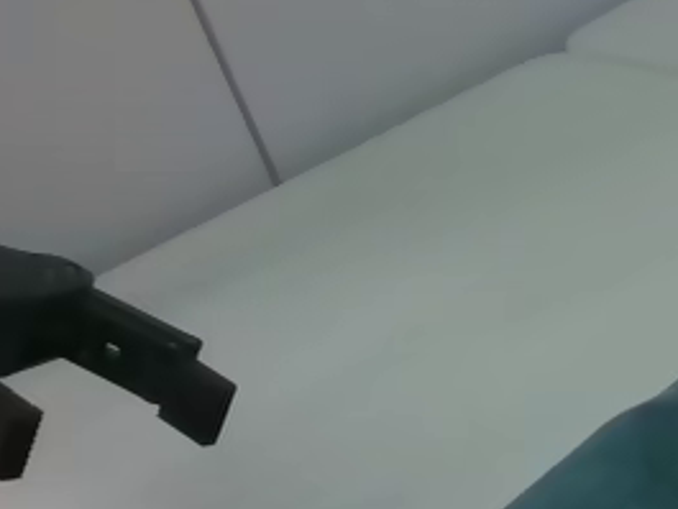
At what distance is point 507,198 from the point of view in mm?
821

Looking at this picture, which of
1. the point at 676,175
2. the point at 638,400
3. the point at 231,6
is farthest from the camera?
the point at 231,6

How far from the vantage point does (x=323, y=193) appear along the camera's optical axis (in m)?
0.944

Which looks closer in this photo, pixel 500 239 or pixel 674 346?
pixel 674 346

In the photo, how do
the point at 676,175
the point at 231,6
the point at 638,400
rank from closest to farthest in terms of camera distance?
the point at 638,400 → the point at 676,175 → the point at 231,6

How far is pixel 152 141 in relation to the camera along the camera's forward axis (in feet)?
3.167

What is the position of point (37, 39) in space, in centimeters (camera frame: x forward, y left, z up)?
(92.6, 16.9, 12.1)

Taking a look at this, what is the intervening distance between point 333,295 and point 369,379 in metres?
0.111

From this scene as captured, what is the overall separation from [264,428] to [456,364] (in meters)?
0.089

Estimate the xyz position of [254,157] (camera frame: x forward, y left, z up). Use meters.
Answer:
(0.991, 0.052, 0.060)

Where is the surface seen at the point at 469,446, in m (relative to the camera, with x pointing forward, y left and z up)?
(0.595, -0.050, -0.074)

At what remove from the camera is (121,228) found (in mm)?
974

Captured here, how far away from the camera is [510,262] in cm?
74.2

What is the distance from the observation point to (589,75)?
0.952 m

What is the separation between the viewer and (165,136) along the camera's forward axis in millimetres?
967

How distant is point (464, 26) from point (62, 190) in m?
0.277

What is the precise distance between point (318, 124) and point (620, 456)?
0.546 m

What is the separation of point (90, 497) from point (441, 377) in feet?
0.532

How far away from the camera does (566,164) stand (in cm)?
83.0

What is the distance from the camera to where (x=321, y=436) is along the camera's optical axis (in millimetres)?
655

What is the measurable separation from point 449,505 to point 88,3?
0.474 meters

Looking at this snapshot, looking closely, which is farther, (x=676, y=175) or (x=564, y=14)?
(x=564, y=14)
